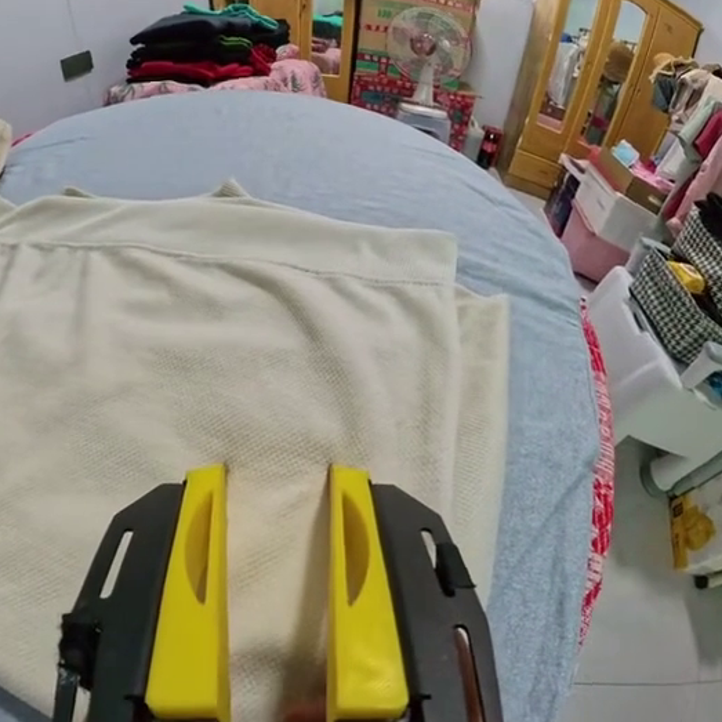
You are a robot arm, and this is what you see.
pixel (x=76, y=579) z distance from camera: 11.1 cm
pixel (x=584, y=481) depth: 20.6 cm
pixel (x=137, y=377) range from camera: 19.4 cm
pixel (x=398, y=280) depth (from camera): 28.5 cm
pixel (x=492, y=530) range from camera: 16.2 cm
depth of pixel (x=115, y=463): 15.5 cm
